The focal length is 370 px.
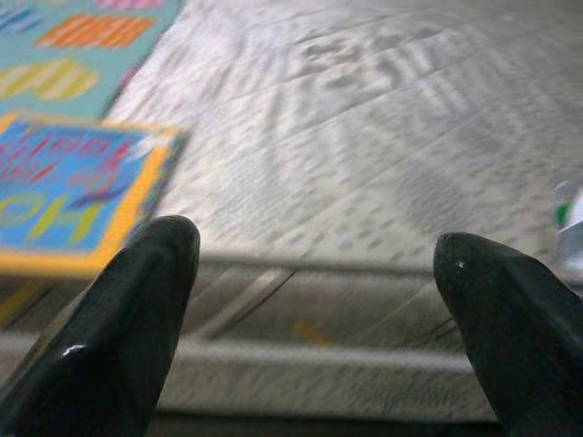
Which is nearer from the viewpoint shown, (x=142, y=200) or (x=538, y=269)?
(x=538, y=269)

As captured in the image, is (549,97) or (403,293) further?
(549,97)

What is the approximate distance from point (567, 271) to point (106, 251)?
0.320 m

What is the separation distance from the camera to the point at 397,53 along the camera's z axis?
0.556 metres

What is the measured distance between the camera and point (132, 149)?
33.3 centimetres

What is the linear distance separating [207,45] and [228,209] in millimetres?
359

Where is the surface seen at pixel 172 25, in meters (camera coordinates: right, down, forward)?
(-0.196, -0.313, 0.591)

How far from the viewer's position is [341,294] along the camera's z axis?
257 millimetres

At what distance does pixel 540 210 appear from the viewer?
310 millimetres

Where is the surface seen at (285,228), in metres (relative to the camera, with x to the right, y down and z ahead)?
(-0.007, 0.007, 0.281)

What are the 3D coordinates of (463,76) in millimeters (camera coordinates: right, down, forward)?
(236, -200, 510)

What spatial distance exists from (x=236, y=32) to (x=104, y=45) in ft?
0.642

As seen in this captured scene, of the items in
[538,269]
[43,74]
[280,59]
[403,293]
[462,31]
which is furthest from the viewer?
[462,31]

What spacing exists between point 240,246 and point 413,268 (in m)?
0.125

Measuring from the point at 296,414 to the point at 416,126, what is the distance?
329 mm

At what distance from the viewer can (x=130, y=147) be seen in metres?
0.335

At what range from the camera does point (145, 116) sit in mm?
389

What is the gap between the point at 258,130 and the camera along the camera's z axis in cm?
37.9

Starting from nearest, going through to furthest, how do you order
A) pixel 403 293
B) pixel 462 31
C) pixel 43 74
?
pixel 403 293 < pixel 43 74 < pixel 462 31

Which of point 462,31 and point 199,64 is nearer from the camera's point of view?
point 199,64

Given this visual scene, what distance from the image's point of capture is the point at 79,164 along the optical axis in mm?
309

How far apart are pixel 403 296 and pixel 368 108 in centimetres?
24.6

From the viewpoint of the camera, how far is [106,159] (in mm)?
318
